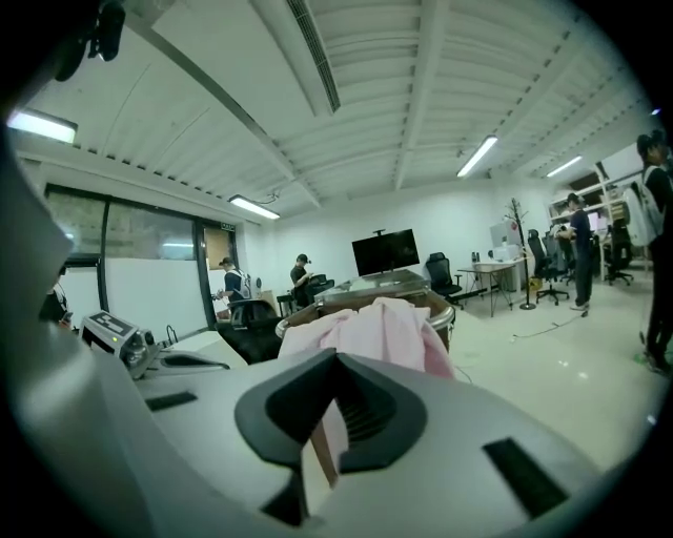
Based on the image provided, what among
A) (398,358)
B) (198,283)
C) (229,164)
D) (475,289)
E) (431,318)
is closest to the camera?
(398,358)

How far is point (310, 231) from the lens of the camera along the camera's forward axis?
3754 millimetres

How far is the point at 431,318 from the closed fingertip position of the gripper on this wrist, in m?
0.241

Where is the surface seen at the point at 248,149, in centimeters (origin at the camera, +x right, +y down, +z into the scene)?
(-113.5, -154.5, 165.2)

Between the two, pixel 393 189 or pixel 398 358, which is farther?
pixel 393 189

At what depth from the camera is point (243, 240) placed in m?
3.267

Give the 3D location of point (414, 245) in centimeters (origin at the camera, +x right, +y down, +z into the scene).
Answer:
(155.6, -42.5, 289.2)

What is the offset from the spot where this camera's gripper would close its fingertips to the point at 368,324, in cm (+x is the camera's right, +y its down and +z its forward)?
(5.8, 3.5, 12.6)

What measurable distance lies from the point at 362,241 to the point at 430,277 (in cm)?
171.8

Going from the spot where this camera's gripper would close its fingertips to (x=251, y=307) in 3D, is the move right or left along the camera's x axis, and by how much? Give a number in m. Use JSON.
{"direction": "left", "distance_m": 0.489}

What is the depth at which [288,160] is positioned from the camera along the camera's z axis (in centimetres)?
208.0

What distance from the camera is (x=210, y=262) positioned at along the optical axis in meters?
2.644

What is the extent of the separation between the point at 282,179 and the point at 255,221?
5.020ft

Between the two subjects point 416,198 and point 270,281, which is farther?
point 270,281

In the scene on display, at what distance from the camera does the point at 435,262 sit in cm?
306.4

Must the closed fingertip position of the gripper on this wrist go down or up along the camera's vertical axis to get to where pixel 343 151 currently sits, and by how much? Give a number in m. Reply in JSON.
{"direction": "up", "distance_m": 1.822}

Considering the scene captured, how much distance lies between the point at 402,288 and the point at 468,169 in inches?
126.65

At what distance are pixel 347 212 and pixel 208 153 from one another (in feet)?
9.373

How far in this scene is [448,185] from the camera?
3015 mm

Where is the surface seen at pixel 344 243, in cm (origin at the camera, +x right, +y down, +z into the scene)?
(21.1, -54.6, 359.3)

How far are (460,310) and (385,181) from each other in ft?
10.188

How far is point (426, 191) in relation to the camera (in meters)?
3.155

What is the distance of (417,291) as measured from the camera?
50.3 centimetres

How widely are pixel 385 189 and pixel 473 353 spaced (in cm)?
346.0

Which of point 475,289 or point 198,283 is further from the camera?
point 475,289

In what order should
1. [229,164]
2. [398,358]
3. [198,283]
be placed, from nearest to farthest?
1. [398,358]
2. [229,164]
3. [198,283]

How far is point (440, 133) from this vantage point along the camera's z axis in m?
1.752
